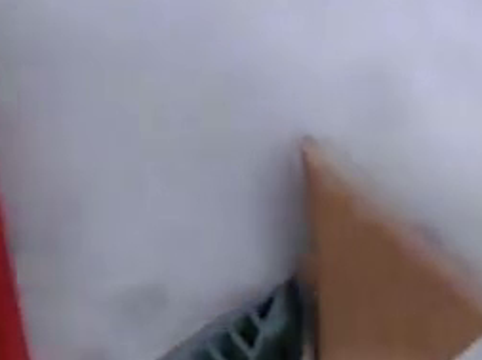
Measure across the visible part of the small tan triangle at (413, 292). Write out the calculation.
Real size ~ 2.2 cm
Edge pixels: (310, 303), (477, 286)
Apparent size = sqrt((477 - 310)**2 + (303 - 286)**2) = 168 px
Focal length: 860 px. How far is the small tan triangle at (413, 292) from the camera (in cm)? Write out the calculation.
Depth = focal length * real size / apparent size = 860 * 2.2 / 168 = 11.3 cm
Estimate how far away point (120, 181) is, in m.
0.11
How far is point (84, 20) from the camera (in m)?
0.10
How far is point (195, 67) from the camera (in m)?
0.10
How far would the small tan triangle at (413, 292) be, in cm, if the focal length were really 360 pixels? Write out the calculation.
Depth = focal length * real size / apparent size = 360 * 2.2 / 168 = 4.7 cm
